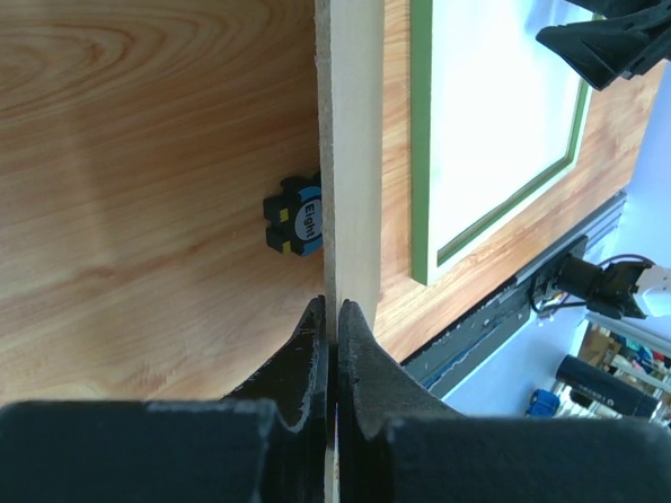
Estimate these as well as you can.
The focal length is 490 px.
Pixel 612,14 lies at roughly 47 centimeters from the camera.
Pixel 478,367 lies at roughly 74 centimeters from the camera.
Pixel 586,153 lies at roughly 74 centimeters from the camera.
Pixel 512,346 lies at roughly 83 centimeters from the camera.
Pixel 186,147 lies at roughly 28 centimeters from the camera.
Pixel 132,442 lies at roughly 3 centimeters from the camera.
